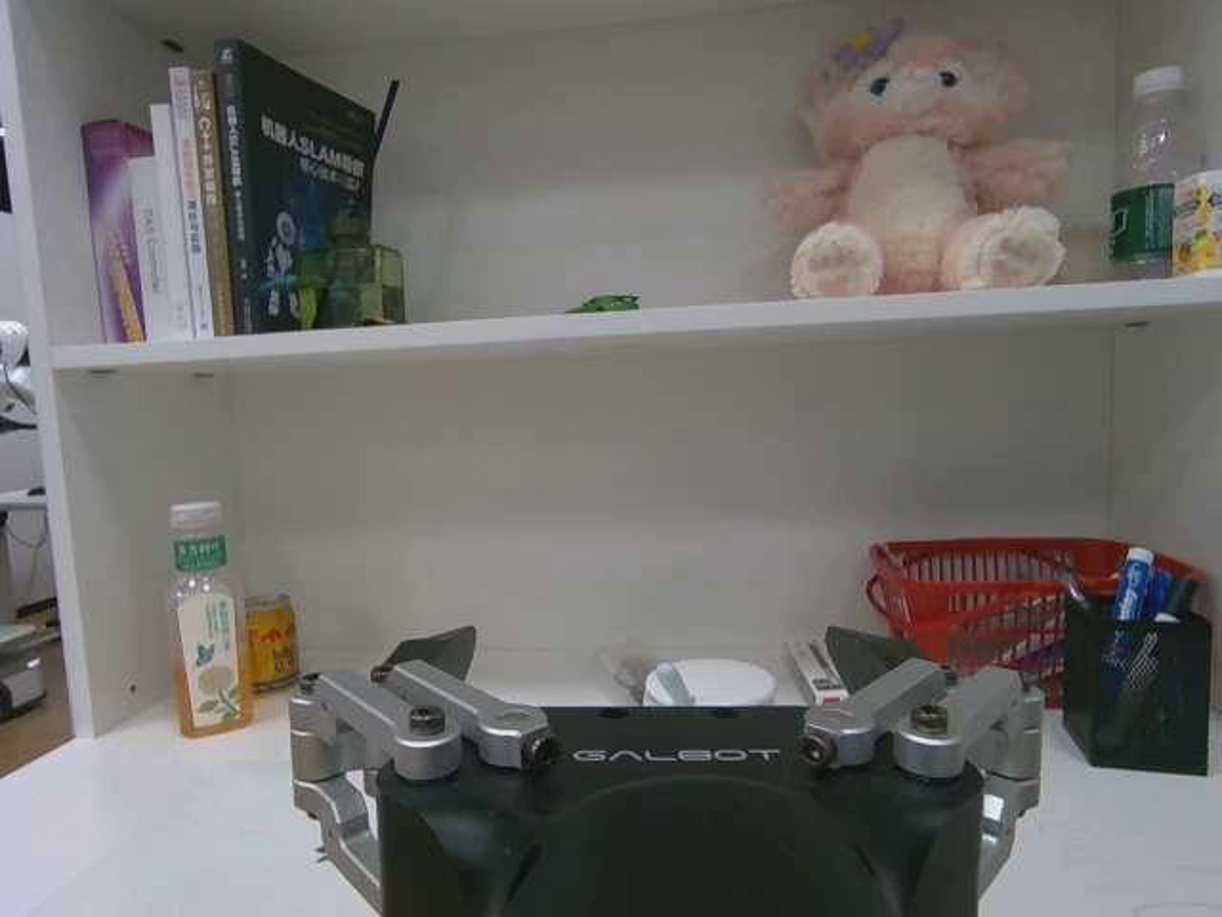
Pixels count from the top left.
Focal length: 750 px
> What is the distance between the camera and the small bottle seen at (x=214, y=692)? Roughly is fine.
~66 cm
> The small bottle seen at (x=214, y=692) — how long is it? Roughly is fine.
~20 cm
